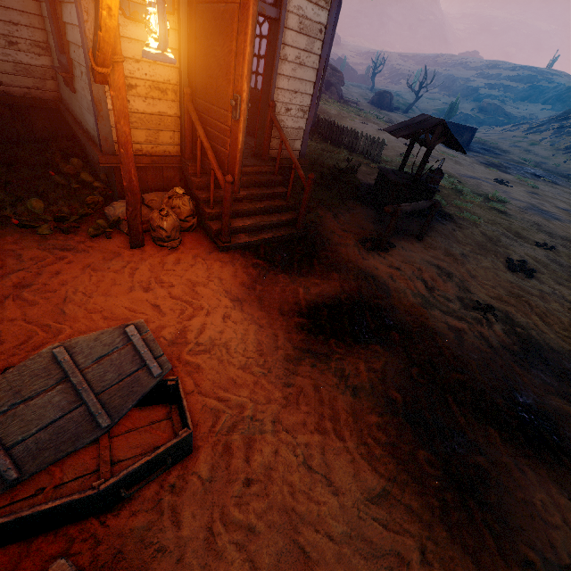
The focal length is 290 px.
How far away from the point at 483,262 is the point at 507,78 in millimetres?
86303

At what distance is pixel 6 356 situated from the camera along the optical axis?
8.32 ft

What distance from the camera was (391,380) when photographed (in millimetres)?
3186

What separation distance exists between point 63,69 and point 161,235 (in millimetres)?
3824

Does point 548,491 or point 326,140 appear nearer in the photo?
point 548,491

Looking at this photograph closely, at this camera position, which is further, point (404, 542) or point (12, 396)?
point (404, 542)

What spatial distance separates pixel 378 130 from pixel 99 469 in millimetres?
22947

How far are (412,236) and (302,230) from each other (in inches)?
116

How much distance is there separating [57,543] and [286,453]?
59.6 inches

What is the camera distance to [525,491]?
8.16 feet

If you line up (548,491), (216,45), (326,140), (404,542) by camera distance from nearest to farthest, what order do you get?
(404,542) → (548,491) → (216,45) → (326,140)

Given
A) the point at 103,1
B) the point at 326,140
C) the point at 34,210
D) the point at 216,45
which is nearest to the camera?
the point at 103,1

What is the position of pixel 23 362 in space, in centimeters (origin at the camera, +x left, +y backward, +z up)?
(174, -190, -51)

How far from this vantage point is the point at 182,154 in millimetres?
4922

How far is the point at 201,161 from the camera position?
183 inches

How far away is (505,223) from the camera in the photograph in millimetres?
9266

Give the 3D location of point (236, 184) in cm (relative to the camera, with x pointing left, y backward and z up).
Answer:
(70, -411, 146)

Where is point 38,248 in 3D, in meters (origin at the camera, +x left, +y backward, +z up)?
(3.29, -3.81, 0.49)

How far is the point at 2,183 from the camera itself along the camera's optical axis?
15.4 feet

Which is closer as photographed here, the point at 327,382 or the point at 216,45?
the point at 327,382

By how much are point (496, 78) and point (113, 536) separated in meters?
92.9

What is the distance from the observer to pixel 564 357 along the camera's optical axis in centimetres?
412

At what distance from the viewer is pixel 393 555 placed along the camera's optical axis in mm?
1973
